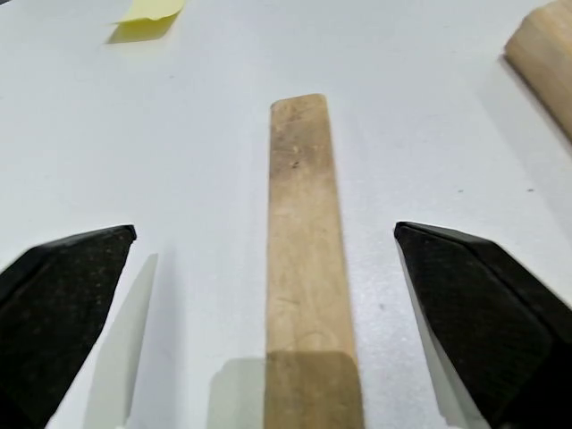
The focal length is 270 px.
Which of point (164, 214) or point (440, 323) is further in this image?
point (164, 214)

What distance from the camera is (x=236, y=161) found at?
0.119 m

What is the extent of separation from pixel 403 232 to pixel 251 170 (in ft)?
0.211

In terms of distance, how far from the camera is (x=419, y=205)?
9.8 cm

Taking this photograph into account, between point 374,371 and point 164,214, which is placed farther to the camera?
point 164,214

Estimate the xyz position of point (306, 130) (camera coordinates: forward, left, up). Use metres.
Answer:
(0.112, -0.011, 0.039)

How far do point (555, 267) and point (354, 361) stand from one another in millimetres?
69

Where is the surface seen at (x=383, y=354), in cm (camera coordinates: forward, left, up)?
(7.7, -2.9, -3.7)

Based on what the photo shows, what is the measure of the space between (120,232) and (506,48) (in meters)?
0.173

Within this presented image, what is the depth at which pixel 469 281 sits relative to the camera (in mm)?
64

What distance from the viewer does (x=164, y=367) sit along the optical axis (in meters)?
0.088

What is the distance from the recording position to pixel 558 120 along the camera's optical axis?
102 mm

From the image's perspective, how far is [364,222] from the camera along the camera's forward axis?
0.317 feet

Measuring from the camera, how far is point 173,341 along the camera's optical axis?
9.2 centimetres

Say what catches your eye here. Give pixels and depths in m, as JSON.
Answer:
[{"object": "short wooden bar", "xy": [304, 269], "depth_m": 0.087}]

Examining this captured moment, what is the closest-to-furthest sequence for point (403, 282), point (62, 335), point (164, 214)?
point (62, 335)
point (403, 282)
point (164, 214)

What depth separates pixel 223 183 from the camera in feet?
0.380

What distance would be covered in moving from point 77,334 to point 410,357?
0.090m
